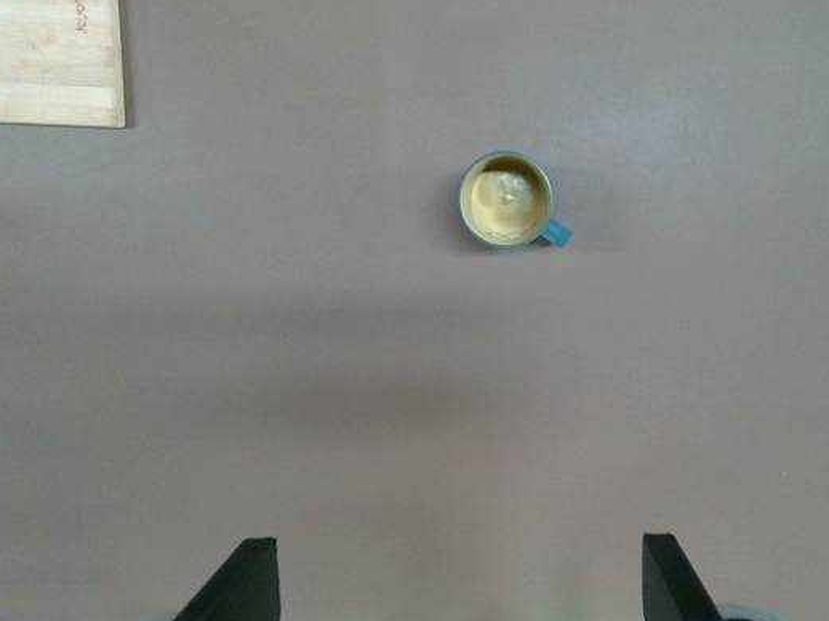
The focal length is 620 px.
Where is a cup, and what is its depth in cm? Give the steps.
Pixel: (506, 199)
Edge pixels: (512, 152), (516, 246)
Size in the image = √((516 - 512)² + (246 - 152)²) = 94 px
Real size ≈ 8.9 cm
Depth = focal length · real size / size in the image = 620 · 8.9 / 94 = 58.7 cm
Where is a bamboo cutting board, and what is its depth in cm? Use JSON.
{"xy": [55, 71], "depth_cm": 59.6}
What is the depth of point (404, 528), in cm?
69.2
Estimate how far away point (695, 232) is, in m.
0.624
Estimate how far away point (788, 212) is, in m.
0.618
